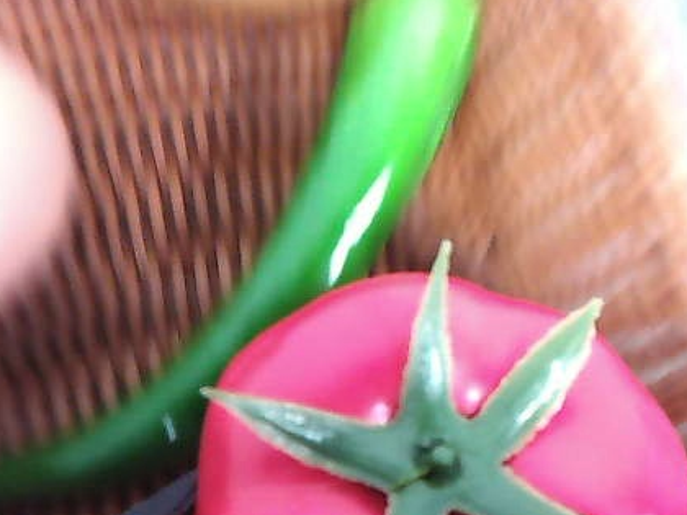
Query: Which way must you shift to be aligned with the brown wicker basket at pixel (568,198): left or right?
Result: right
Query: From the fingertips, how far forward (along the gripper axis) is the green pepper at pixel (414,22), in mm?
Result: approx. 60 mm
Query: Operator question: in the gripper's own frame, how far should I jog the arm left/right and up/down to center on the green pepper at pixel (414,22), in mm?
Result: left by 8 mm and up by 72 mm
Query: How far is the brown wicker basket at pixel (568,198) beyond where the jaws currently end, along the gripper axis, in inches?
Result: approx. 2.2 in
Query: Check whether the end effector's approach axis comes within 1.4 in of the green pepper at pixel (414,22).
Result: no
